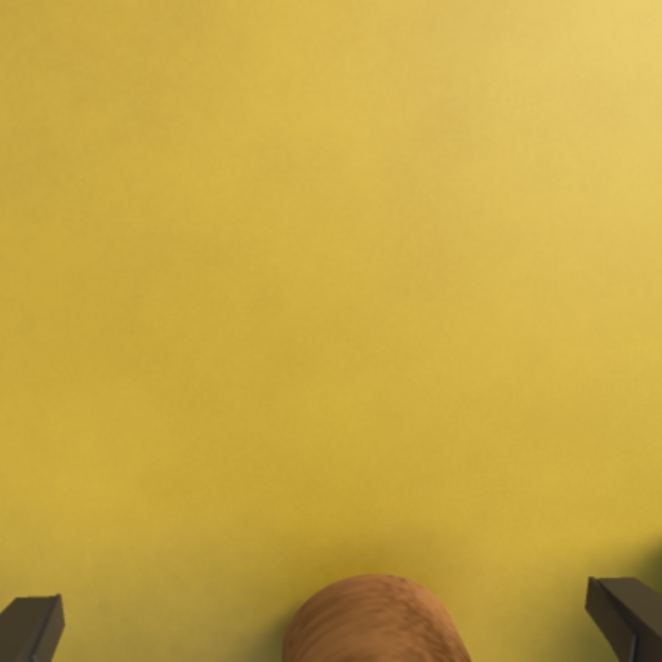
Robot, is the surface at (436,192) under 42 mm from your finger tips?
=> no
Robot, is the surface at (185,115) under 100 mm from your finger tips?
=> yes
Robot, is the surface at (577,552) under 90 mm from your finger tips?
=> yes
